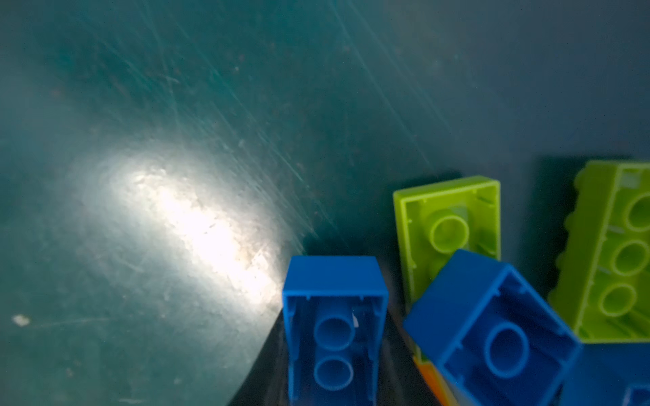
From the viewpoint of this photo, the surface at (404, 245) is 0.082 m away.
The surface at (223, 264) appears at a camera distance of 0.095 m.
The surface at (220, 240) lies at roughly 0.092 m from the camera.
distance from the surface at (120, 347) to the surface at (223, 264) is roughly 0.064 m
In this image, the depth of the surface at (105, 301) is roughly 0.098 m.
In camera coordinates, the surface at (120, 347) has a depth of 0.103 m.
